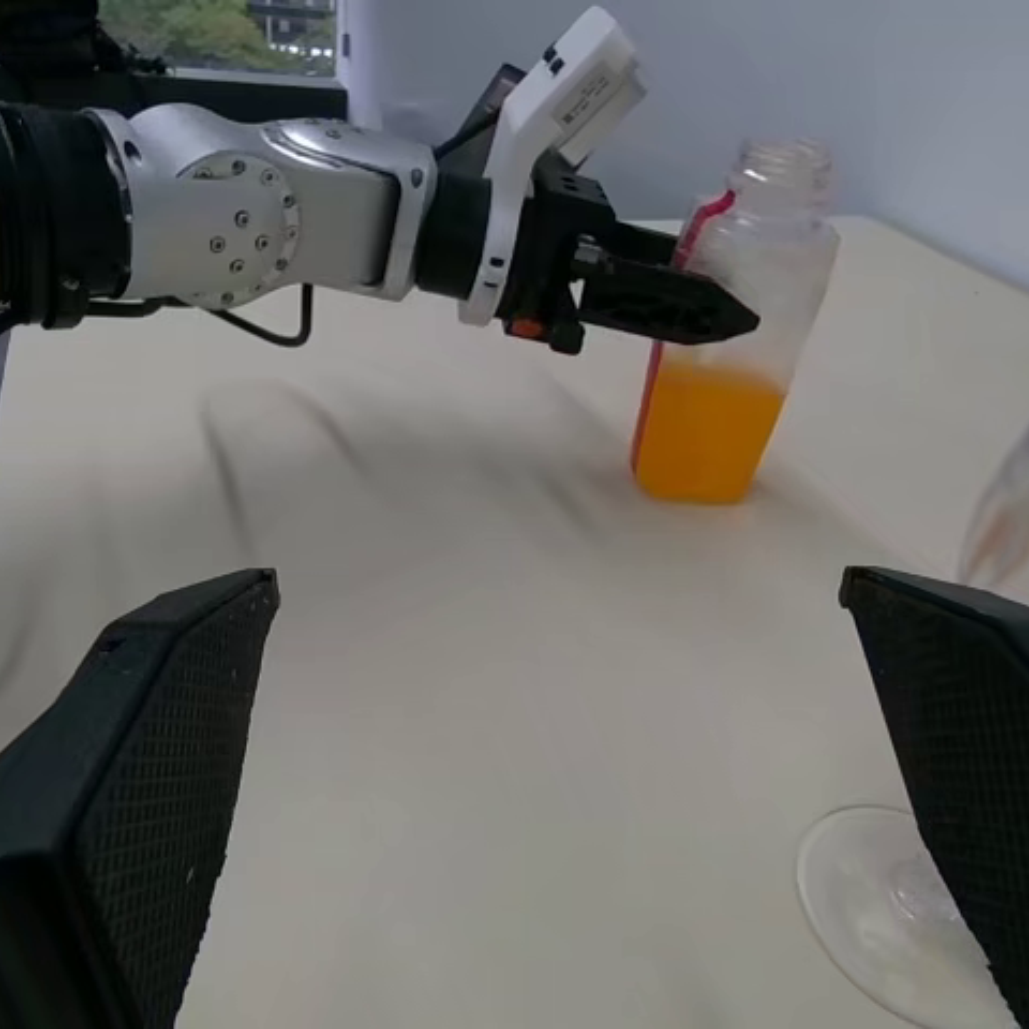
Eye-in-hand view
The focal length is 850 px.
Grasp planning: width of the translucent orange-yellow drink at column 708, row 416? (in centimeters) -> 6.1 centimeters.
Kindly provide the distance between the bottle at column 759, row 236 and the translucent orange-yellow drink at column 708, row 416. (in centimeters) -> 8.0 centimeters.
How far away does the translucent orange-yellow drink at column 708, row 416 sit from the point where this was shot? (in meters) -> 0.373 meters.
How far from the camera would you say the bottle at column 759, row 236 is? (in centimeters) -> 32.6 centimeters.
